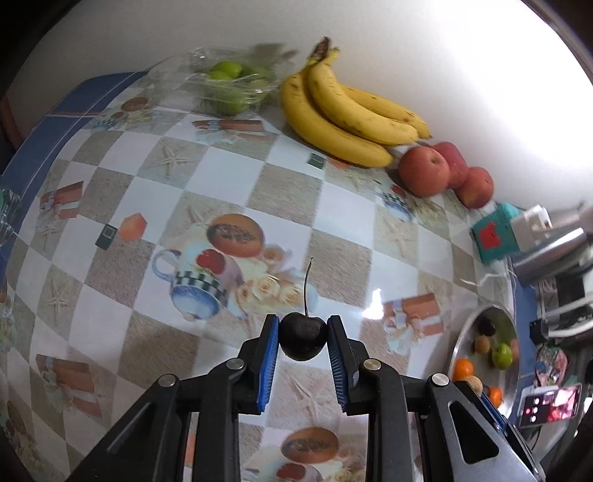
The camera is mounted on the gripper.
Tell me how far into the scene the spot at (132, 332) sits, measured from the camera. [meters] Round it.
0.14 meters
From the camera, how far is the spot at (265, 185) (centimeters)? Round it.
22 centimeters
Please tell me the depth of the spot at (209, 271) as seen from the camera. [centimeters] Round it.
18 centimeters
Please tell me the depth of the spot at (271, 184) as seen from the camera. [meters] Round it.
0.22 meters
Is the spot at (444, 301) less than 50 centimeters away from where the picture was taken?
yes
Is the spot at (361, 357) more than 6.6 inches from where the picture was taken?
no
